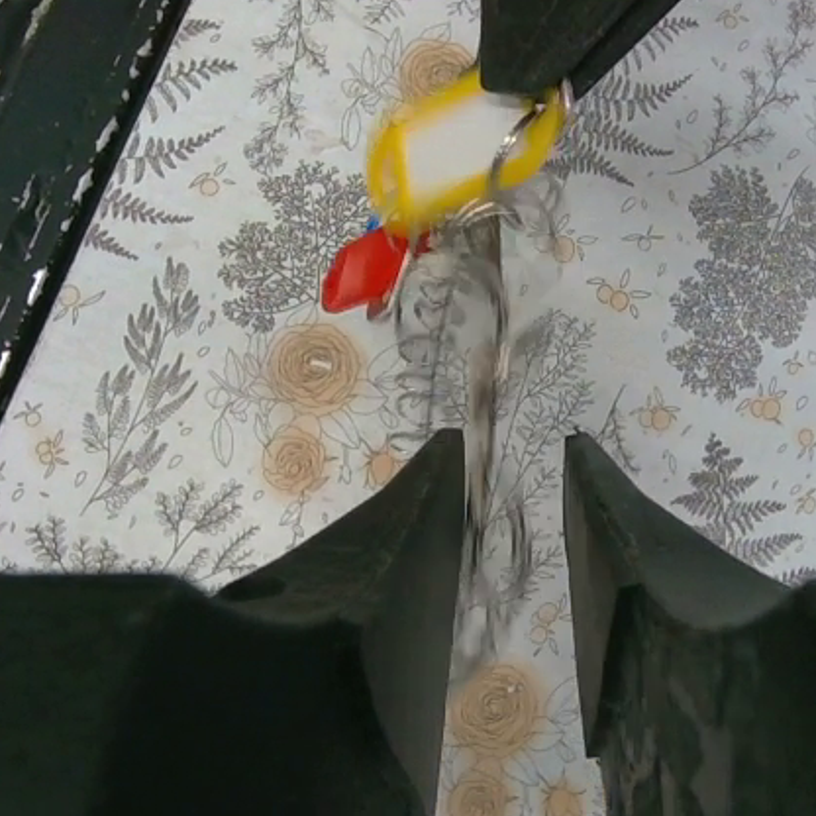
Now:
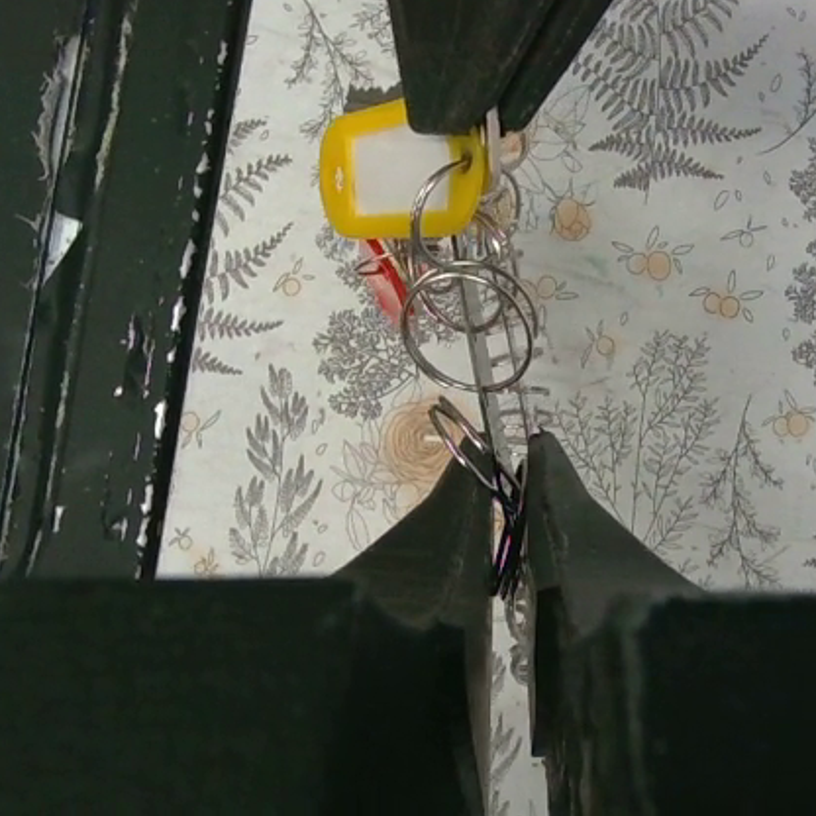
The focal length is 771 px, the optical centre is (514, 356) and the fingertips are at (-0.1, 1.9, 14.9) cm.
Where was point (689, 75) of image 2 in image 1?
[620, 90]
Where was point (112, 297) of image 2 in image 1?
[15, 152]
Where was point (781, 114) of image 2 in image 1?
[692, 144]
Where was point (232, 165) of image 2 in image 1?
[175, 57]
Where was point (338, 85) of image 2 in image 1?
[298, 12]
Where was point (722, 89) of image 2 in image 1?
[646, 109]
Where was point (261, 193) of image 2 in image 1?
[199, 91]
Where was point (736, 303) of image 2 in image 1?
[626, 298]
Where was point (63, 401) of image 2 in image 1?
out of view
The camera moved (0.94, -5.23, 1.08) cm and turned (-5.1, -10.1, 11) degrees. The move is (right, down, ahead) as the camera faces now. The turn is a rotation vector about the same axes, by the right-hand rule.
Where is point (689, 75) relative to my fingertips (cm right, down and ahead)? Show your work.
Same point in image 1: (620, 90)
Lens distortion: small
Without the rotation = (620, 90) rotated by (5.1, 10.1, -11) degrees = (705, -31)
Shift in y = -31 − 75 = -106 px
Pixels from centre = -31 − 356 = -387 px
Depth = (focal length × move down − pixels from centre × move ahead) / shift = (771 × (-5.23) − (-387) × 1.08) / (-106) = (-4032.33 − (-417.96)) / (-106) = -3614.37 / (-106) = 34.1 cm
Right of the camera = (x − centre x) × depth / focal length = (689 − 514) × 34.1 / 771 = 7.7 cm
Down from the camera = (y − centre y) × depth / focal length = (75 − 356) × 34.1 / 771 = -12.4 cm
Offset = (right, down, depth) − fingertips = (7.7, -12.4, 34.1) − (-0.1, 1.9, 14.9) = (7.8, -14.3, 19.2) cm
Between the fingers? no
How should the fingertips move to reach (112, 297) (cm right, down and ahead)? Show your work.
Same point in image 1: (15, 152)
Lens distortion: small
Without the rotation = (15, 152) rotated by (5.1, 10.1, -11) degrees = (148, 181)
Shift in y = 181 − 297 = -116 px
Pixels from centre = 181 − 356 = -175 px
Depth = (focal length × move down − pixels from centre × move ahead) / shift = (771 × (-5.23) − (-175) × 1.08) / (-116) = (-4032.33 − (-189)) / (-116) = -3843.33 / (-116) = 33.1 cm
Right of the camera ≈ -17.4 cm
Down from the camera ≈ -2.6 cm
Offset = (right, down, depth) − fingertips = (-17.4, -2.6, 33.1) − (-0.1, 1.9, 14.9) = (-17.3, -4.5, 18.2) cm
Between the fingers? no
